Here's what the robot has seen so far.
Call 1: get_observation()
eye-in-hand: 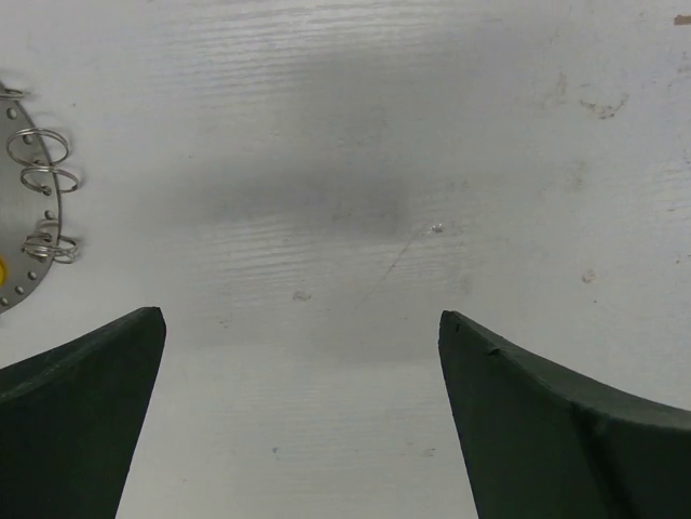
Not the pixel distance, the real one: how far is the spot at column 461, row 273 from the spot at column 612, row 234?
2.7 in
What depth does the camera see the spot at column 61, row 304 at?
8.8 in
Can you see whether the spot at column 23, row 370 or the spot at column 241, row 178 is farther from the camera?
the spot at column 241, row 178
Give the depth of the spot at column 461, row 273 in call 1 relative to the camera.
8.8 in
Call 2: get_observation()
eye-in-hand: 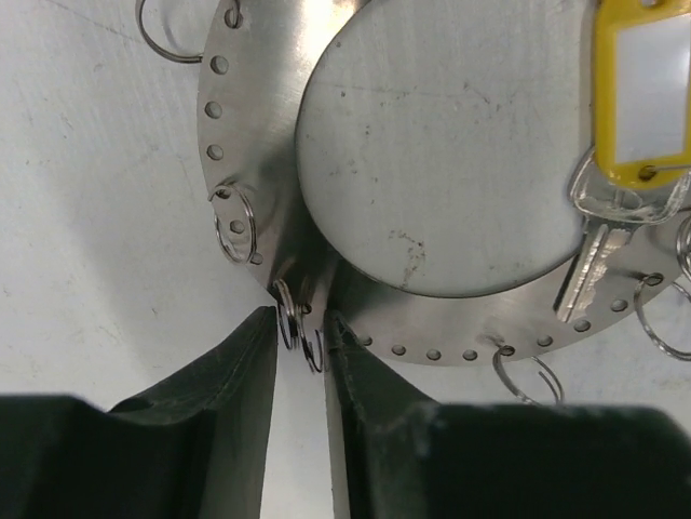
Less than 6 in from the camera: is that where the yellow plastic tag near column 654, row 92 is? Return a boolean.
true
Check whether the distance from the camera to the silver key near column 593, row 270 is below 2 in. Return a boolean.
false
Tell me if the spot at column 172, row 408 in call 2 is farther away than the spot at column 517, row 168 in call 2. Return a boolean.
false
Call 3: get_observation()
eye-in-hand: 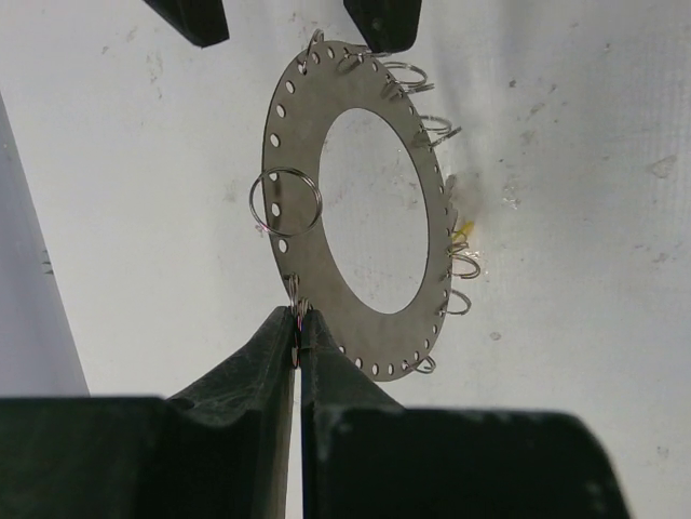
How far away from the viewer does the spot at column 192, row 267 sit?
16.6 in
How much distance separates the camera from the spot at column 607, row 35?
10.3 in
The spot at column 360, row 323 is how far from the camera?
7.5 in
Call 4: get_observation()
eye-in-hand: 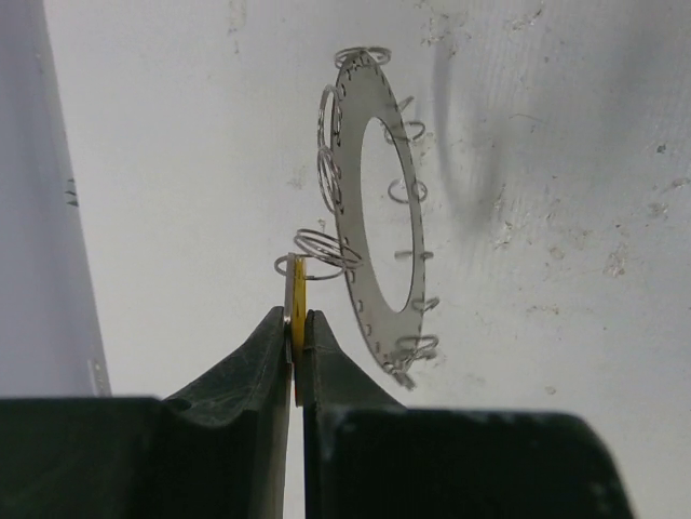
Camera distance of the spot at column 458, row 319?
13.3 in
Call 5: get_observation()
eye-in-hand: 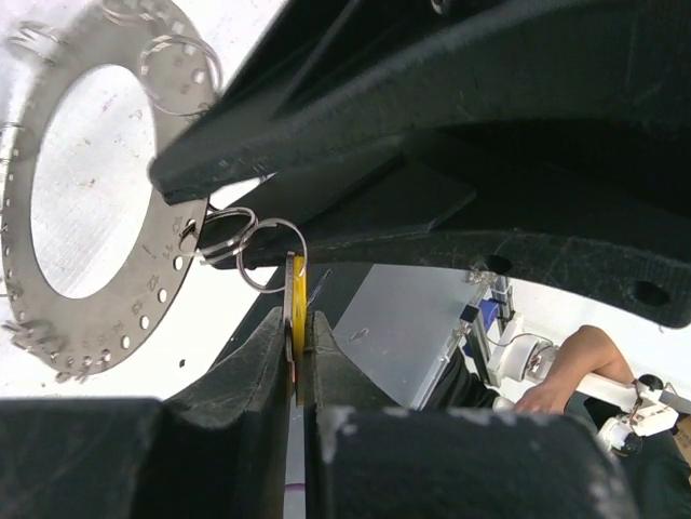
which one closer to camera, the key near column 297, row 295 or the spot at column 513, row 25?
the spot at column 513, row 25
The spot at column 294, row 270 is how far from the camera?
4.7 in
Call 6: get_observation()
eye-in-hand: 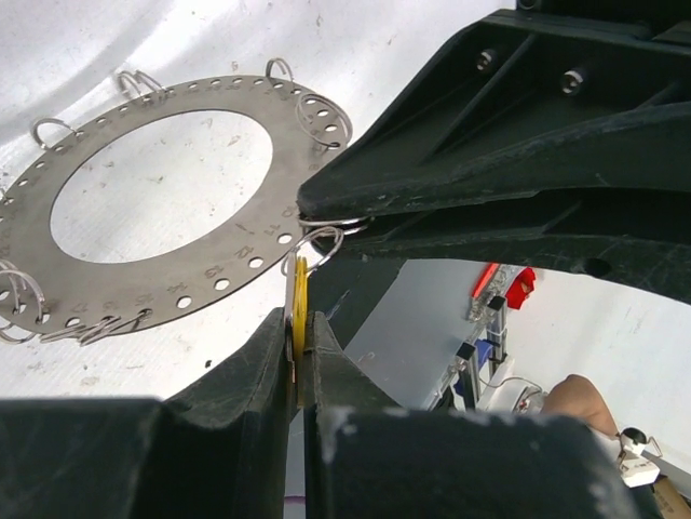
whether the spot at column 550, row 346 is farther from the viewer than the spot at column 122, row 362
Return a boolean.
true
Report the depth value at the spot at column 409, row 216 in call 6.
5.4 in
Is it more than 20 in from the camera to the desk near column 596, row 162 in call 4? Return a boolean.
false
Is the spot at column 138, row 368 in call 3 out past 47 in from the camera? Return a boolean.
false
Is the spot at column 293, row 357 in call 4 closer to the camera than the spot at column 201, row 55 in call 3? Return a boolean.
true
